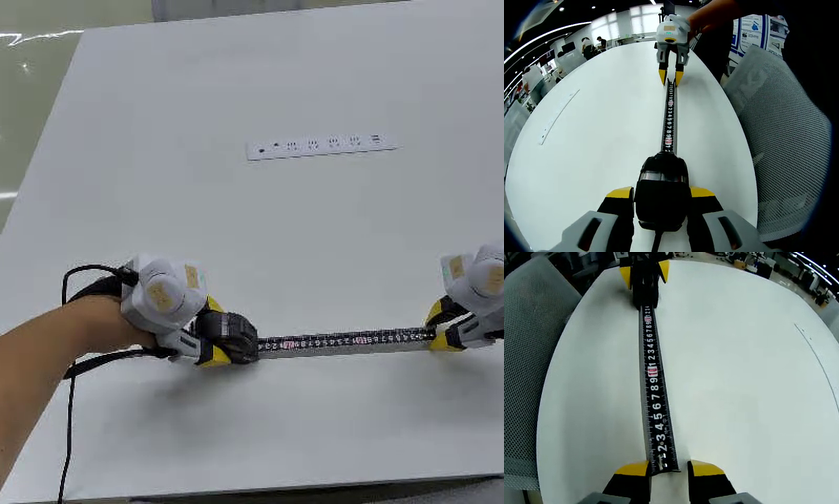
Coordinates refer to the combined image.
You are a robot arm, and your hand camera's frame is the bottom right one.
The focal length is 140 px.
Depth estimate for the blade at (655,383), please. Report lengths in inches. about 6 in
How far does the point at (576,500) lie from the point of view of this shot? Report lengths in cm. about 9 cm
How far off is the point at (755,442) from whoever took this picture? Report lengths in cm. about 13 cm
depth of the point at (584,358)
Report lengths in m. about 0.18 m
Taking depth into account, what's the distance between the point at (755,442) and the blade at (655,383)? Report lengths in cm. about 13 cm
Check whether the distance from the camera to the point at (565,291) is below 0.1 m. no
